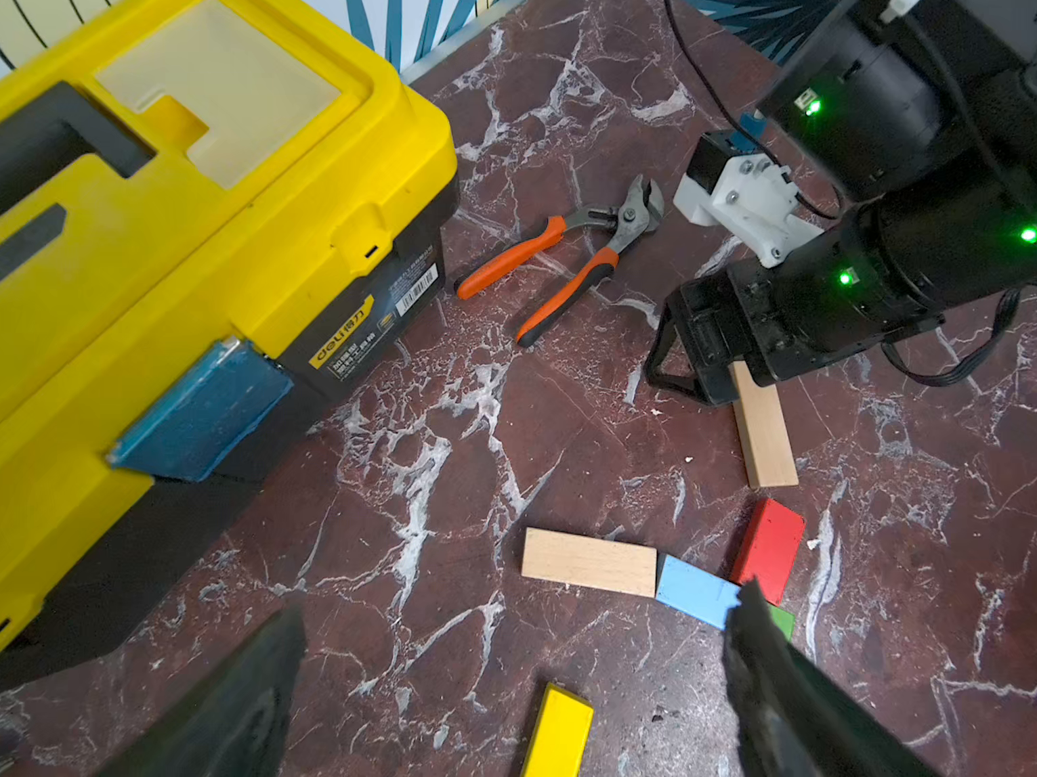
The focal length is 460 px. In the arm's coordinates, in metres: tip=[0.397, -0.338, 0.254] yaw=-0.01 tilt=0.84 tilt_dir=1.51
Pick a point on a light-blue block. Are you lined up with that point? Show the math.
Light-blue block: pixel (695, 592)
Spot straight below the gripper: (494, 576)
Offset right in the image ≈ 0.133 m
Offset up in the image ≈ -0.010 m
Image right, in the arm's axes = (cos(yaw), sin(yaw)) = (cos(-0.01), sin(-0.01)) = (1.000, -0.010)
Image up, in the arm's axes = (-sin(yaw), cos(yaw)) = (0.010, 1.000)
Move = offset right * image right + offset up * image up = 0.133 * (1.000, -0.010) + (-0.010) * (0.010, 1.000) = (0.133, -0.011) m
Target = tip + move = (0.397, -0.338) + (0.133, -0.011) = (0.530, -0.349) m
Length of the move = sqrt(0.133^2 + (-0.011)^2) = 0.133 m
Lined up (within 0.02 m)? 0.133 >= 0.02, so no
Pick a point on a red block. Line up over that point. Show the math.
Red block: pixel (776, 530)
Spot straight below the gripper: (494, 576)
Offset right in the image ≈ 0.196 m
Offset up in the image ≈ 0.028 m
Image right, in the arm's axes = (cos(yaw), sin(yaw)) = (cos(-0.01), sin(-0.01)) = (1.000, -0.010)
Image up, in the arm's axes = (-sin(yaw), cos(yaw)) = (0.010, 1.000)
Move = offset right * image right + offset up * image up = 0.196 * (1.000, -0.010) + 0.028 * (0.010, 1.000) = (0.196, 0.026) m
Target = tip + move = (0.397, -0.338) + (0.196, 0.026) = (0.593, -0.312) m
Length of the move = sqrt(0.196^2 + 0.026^2) = 0.198 m
Already lined up (within 0.02 m)? 0.198 >= 0.02, so no
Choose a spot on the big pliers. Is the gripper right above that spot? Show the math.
Big pliers: pixel (631, 220)
Spot straight below the gripper: (494, 576)
Offset right in the image ≈ 0.114 m
Offset up in the image ≈ 0.264 m
Image right, in the arm's axes = (cos(yaw), sin(yaw)) = (cos(-0.01), sin(-0.01)) = (1.000, -0.010)
Image up, in the arm's axes = (-sin(yaw), cos(yaw)) = (0.010, 1.000)
Move = offset right * image right + offset up * image up = 0.114 * (1.000, -0.010) + 0.264 * (0.010, 1.000) = (0.117, 0.263) m
Target = tip + move = (0.397, -0.338) + (0.117, 0.263) = (0.514, -0.075) m
Length of the move = sqrt(0.117^2 + 0.263^2) = 0.288 m
Lined up (within 0.02 m)? 0.288 >= 0.02, so no
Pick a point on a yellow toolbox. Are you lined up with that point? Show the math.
Yellow toolbox: pixel (153, 256)
Spot straight below the gripper: (494, 576)
Offset right in the image ≈ -0.140 m
Offset up in the image ≈ 0.118 m
Image right, in the arm's axes = (cos(yaw), sin(yaw)) = (cos(-0.01), sin(-0.01)) = (1.000, -0.010)
Image up, in the arm's axes = (-sin(yaw), cos(yaw)) = (0.010, 1.000)
Move = offset right * image right + offset up * image up = -0.140 * (1.000, -0.010) + 0.118 * (0.010, 1.000) = (-0.139, 0.119) m
Target = tip + move = (0.397, -0.338) + (-0.139, 0.119) = (0.258, -0.219) m
Length of the move = sqrt((-0.139)^2 + 0.119^2) = 0.183 m
Lined up (within 0.02 m)? 0.183 >= 0.02, so no
